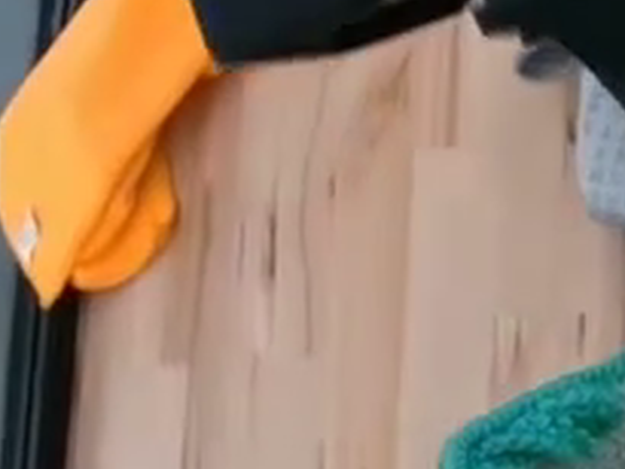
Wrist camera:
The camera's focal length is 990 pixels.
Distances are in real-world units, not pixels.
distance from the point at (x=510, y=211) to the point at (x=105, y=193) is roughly 22.5 centimetres
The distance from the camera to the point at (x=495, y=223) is 39.3 centimetres.
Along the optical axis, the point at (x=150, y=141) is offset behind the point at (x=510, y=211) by 13.1 centimetres.
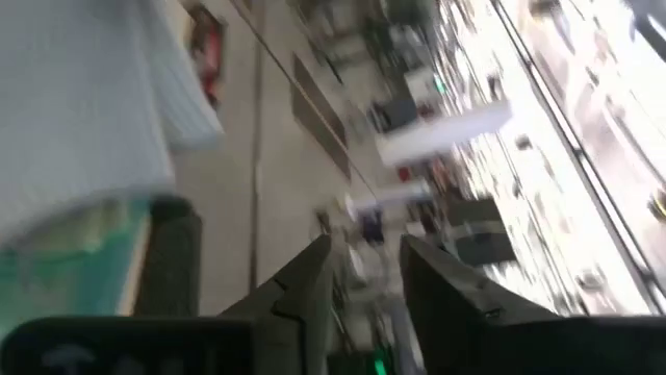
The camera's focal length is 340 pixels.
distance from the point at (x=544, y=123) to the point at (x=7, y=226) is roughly 408.0 centimetres
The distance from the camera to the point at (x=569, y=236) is 322.4 centimetres.
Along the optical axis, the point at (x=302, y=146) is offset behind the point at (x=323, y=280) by 299.3 centimetres.
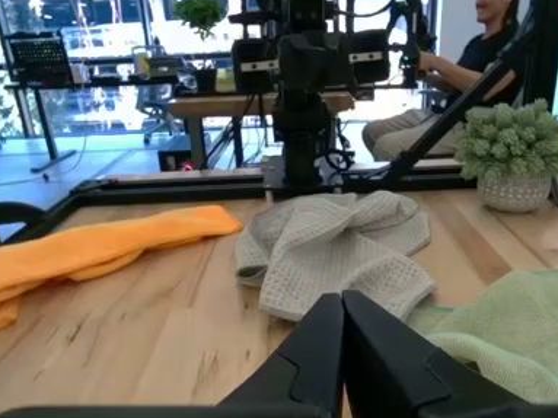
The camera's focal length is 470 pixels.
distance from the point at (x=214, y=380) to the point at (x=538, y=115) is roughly 54.4 centimetres
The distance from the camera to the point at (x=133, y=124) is 470.2 centimetres.
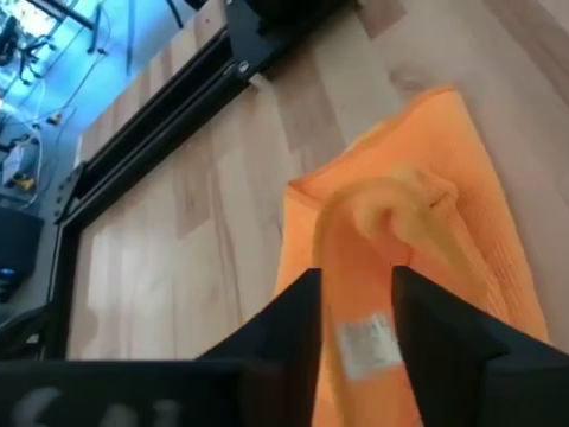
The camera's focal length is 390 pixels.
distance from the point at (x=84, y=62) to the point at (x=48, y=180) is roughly 121.7 centimetres
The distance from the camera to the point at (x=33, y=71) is 441.8 centimetres.
